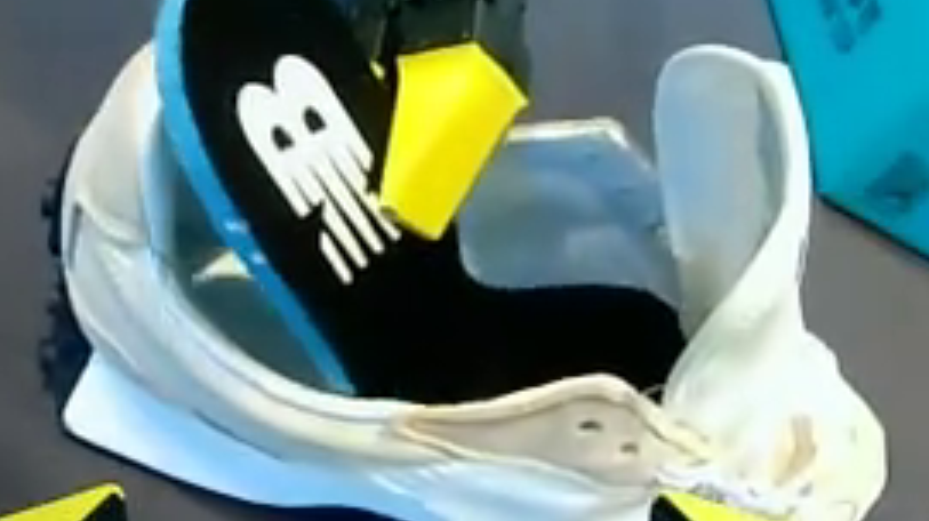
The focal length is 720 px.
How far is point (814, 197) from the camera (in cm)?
36.9
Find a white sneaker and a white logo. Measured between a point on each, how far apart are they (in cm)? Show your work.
White sneaker: pixel (543, 467), depth ≈ 14.8 cm
White logo: pixel (299, 131), depth ≈ 13.6 cm
Difference in the image plane ≈ 8.6 cm
Depth difference = 14.8 − 13.6 = 1.2 cm
Distance = √(difference in the image plane² + depth difference²) = √(8.6² + 1.2²) = 8.7 cm
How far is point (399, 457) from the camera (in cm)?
15.0
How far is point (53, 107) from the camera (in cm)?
26.1
